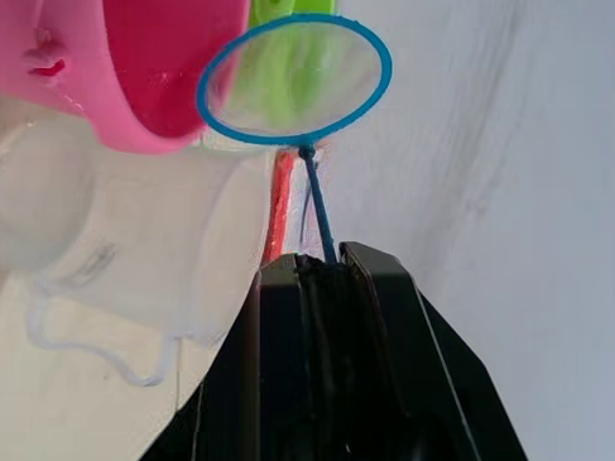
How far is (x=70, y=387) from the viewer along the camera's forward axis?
264mm

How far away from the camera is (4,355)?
0.23m

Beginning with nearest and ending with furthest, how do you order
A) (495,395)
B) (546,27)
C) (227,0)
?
(495,395) → (227,0) → (546,27)

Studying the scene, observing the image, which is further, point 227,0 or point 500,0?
point 500,0

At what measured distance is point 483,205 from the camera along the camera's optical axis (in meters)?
0.64

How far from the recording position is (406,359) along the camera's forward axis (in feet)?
0.20

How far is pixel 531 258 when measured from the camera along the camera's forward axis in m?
0.63

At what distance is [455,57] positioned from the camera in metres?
0.61

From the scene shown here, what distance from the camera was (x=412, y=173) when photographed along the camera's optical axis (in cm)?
66.5

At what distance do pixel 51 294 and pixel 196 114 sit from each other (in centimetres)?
12.1

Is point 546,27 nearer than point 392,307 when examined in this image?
No

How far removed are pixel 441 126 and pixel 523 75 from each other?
10.9 cm

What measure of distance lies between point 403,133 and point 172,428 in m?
0.62

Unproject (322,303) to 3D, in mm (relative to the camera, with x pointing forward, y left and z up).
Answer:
(72, -2, -11)

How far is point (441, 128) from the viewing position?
639 mm

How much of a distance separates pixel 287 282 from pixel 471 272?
631mm

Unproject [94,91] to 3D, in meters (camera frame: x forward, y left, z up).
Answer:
(0.135, 0.059, 0.038)

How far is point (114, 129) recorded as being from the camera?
0.15 m

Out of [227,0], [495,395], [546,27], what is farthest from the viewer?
[546,27]

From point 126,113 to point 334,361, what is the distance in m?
0.11

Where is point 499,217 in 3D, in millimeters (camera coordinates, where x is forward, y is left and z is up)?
(639, -244, 16)
